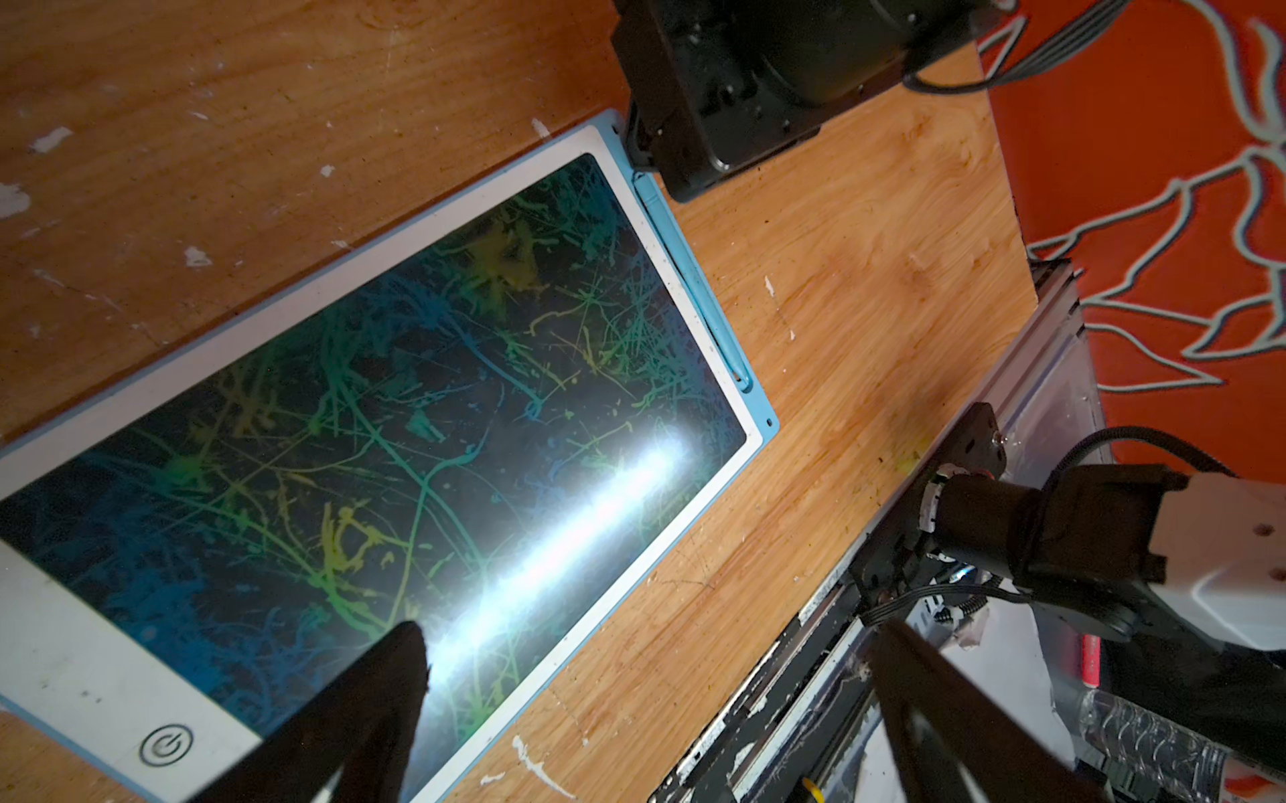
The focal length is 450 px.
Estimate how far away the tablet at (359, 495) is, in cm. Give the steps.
True span ~ 19.5 cm
Edges: (253, 308), (497, 738)
Apparent span = sqrt((497 - 253)**2 + (738 - 308)**2) = 494 px
Depth = focal length * true span / apparent span = 450 * 19.5 / 494 = 17.8 cm
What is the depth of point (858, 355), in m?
0.316
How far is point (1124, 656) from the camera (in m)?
0.533
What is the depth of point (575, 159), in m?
0.211
